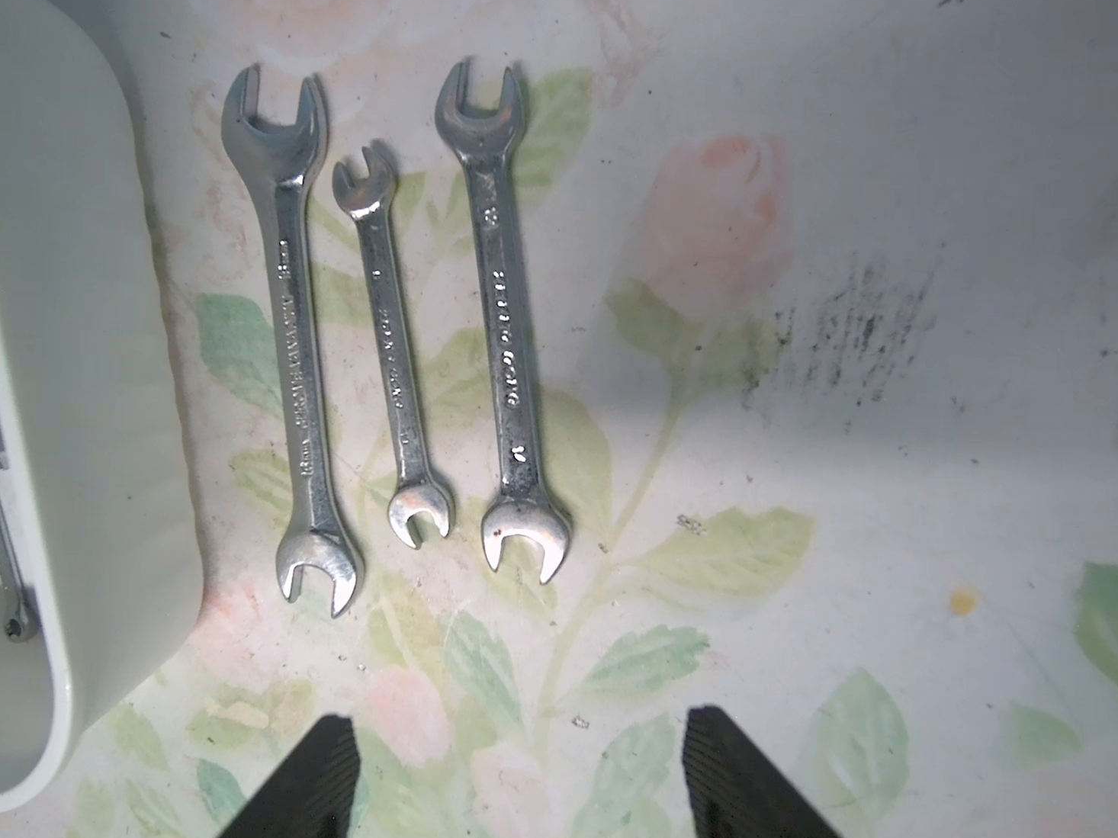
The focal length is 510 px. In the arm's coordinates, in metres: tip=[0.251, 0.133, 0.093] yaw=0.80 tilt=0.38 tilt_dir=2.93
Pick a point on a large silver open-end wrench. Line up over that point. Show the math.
Large silver open-end wrench: pixel (273, 152)
Spot straight below the gripper: (553, 559)
Error right in the picture ≈ -0.095 m
Error up in the picture ≈ 0.124 m
Picture right, in the arm's axes = (cos(yaw), sin(yaw)) = (cos(0.80), sin(0.80)) = (0.697, 0.717)
Picture up, in the arm's axes = (-sin(yaw), cos(yaw)) = (-0.717, 0.697)
Move = error right * picture right + error up * picture up = -0.095 * (0.697, 0.717) + 0.124 * (-0.717, 0.697) = (-0.155, 0.018) m
New position = tip + move = (0.251, 0.133) + (-0.155, 0.018) = (0.096, 0.151) m
Distance to move = sqrt((-0.155)^2 + 0.018^2) = 0.156 m
Already lined up (within 0.02 m)? 0.156 >= 0.02, so no
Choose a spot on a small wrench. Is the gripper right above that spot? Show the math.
Small wrench: pixel (364, 200)
Spot straight below the gripper: (553, 559)
Error right in the picture ≈ -0.063 m
Error up in the picture ≈ 0.108 m
Picture right, in the arm's axes = (cos(yaw), sin(yaw)) = (cos(0.80), sin(0.80)) = (0.697, 0.717)
Picture up, in the arm's axes = (-sin(yaw), cos(yaw)) = (-0.717, 0.697)
Move = error right * picture right + error up * picture up = -0.063 * (0.697, 0.717) + 0.108 * (-0.717, 0.697) = (-0.121, 0.030) m
New position = tip + move = (0.251, 0.133) + (-0.121, 0.030) = (0.130, 0.163) m
Distance to move = sqrt((-0.121)^2 + 0.030^2) = 0.125 m
Lined up (within 0.02 m)? 0.125 >= 0.02, so no
